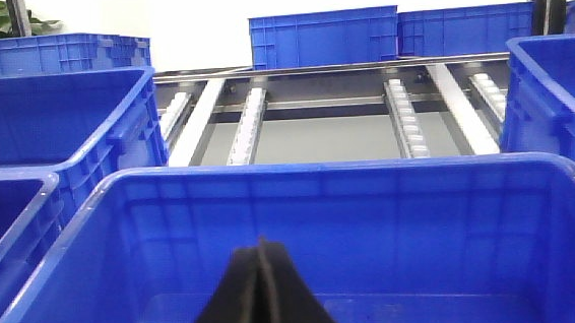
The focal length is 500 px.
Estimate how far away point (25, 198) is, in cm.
50.6
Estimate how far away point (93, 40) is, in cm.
148.3
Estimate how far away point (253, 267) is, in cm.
10.1
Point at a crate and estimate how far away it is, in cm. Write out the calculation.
Position in the image: (361, 35)
Endpoints: (252, 45), (396, 32)
Size in the image = sqrt((396 - 252)^2 + (45 - 32)^2) = 145 px
Actual size: about 38.1 cm
Depth = focal length * actual size / size in the image = 500 * 38.1 / 145 = 131.4 cm
